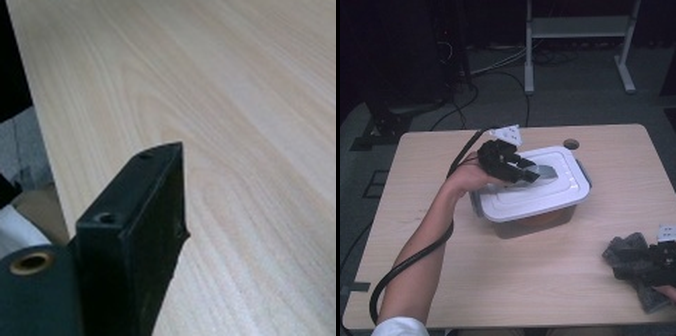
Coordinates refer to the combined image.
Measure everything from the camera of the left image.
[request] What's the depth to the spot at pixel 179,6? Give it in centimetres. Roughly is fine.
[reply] 31 centimetres
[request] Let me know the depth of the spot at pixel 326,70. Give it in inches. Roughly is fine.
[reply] 8 inches
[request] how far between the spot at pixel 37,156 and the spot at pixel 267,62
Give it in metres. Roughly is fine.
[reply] 1.49 metres
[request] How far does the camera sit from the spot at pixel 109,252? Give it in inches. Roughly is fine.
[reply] 3 inches
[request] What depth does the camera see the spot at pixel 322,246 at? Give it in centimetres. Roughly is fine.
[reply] 16 centimetres
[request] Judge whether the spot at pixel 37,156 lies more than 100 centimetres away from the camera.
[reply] yes
